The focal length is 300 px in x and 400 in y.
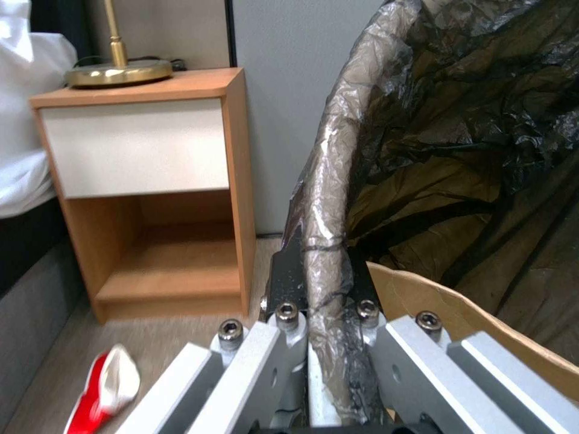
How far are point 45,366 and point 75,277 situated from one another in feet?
0.539

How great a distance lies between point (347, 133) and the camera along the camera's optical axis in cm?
11.9

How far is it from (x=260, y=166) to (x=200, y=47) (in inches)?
11.72

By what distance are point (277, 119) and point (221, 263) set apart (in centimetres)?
34.0

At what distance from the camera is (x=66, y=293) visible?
68.0 cm

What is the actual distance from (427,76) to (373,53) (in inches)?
1.74

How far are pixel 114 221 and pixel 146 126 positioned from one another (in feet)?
1.120

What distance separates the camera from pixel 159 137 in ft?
1.845

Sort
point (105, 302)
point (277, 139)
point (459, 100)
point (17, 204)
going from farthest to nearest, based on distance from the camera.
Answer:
1. point (277, 139)
2. point (105, 302)
3. point (17, 204)
4. point (459, 100)

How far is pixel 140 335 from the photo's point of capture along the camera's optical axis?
689mm

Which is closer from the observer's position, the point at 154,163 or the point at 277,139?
the point at 154,163

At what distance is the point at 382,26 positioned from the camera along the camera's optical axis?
0.130 meters

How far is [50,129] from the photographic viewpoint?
1.825 ft

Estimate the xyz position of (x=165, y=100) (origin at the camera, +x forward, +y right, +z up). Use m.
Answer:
(0.541, -0.224, 0.163)

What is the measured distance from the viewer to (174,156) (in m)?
0.578

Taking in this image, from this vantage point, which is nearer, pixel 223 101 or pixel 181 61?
pixel 223 101

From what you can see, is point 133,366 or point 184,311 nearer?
point 133,366

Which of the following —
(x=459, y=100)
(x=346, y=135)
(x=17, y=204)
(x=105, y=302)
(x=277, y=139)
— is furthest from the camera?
(x=277, y=139)

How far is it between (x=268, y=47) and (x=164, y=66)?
10.10 inches

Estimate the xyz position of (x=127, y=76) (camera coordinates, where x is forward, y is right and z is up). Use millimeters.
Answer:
(587, -318, 213)

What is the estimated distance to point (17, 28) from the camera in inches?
19.66

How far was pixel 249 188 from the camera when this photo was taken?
2.849ft

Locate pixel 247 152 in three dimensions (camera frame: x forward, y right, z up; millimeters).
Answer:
(835, -115, 141)
